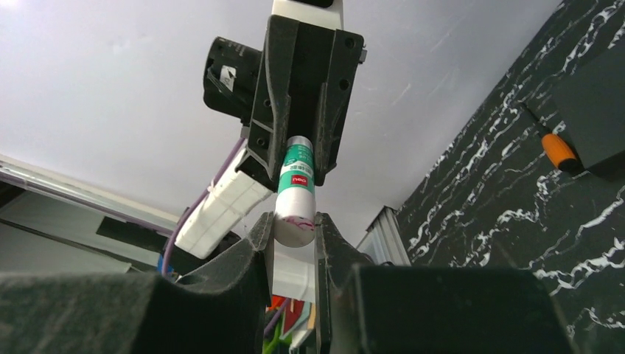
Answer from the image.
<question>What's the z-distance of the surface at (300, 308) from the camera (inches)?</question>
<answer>It's 41.1 in away.</answer>
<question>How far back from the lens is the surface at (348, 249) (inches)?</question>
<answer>I'd say 3.7 in.</answer>
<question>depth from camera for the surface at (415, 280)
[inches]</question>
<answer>About 1.3 in from the camera.</answer>
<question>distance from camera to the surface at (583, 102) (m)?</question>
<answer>I'd estimate 0.424 m.</answer>
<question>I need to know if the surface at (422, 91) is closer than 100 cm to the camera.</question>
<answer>Yes.</answer>
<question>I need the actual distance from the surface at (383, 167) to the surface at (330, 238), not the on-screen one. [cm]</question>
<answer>That's roughly 70.4 cm.</answer>
